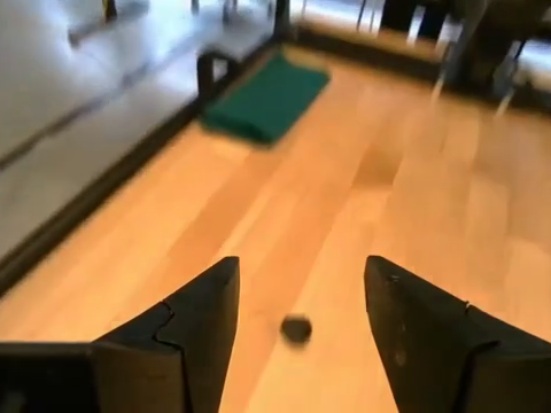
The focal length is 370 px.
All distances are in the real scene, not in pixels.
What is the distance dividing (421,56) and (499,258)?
1.487 ft

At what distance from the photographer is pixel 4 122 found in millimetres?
1639

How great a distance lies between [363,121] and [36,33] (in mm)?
2418

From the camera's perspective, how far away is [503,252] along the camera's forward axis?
0.411 metres

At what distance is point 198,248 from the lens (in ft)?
1.256

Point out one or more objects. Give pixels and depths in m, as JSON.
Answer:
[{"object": "dark berry", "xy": [295, 328], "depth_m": 0.330}]

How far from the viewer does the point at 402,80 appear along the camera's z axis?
2.166 feet

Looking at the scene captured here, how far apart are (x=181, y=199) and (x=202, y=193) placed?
25 millimetres

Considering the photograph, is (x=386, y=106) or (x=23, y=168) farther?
(x=23, y=168)

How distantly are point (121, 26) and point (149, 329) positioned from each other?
2.697 metres

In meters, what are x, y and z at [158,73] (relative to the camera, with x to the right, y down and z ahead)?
(-0.632, -0.719, 2.010)

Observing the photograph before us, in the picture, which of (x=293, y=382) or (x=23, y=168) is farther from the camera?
(x=23, y=168)

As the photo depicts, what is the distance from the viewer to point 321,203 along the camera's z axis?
1.451ft

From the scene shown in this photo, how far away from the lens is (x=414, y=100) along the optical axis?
0.618 meters

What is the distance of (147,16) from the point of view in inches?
96.03

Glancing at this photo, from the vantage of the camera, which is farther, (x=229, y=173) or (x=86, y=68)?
(x=86, y=68)

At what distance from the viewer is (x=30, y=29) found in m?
2.219

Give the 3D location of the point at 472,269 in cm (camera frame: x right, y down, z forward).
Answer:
(20.8, 6.6, 39.3)
